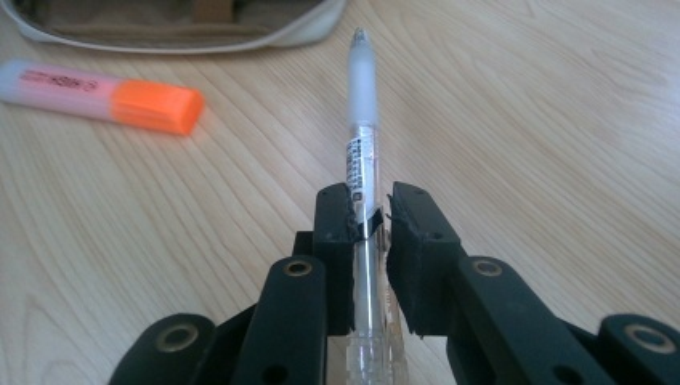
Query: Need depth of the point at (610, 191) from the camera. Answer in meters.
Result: 0.147 m.
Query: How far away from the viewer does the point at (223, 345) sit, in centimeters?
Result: 5.8 cm.
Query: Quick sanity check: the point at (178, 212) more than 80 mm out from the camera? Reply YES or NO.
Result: YES.
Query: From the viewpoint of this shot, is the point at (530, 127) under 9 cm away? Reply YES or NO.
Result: NO.
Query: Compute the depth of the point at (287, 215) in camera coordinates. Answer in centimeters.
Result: 15.3 cm.
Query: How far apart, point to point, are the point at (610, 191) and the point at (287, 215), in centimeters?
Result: 13.8 cm.
